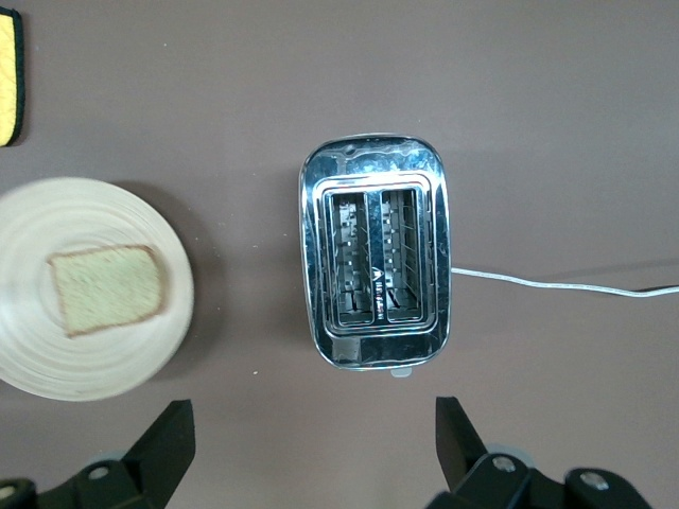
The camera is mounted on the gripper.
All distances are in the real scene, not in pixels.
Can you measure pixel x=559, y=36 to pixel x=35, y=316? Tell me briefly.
84.7 cm or so.
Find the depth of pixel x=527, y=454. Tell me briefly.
Somewhere near 64.7 cm.
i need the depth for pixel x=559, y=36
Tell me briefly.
Somewhere near 56.4 cm.
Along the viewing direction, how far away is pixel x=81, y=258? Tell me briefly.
Roughly 58.3 cm from the viewpoint.
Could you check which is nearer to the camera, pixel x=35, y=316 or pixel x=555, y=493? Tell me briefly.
That's pixel x=555, y=493.
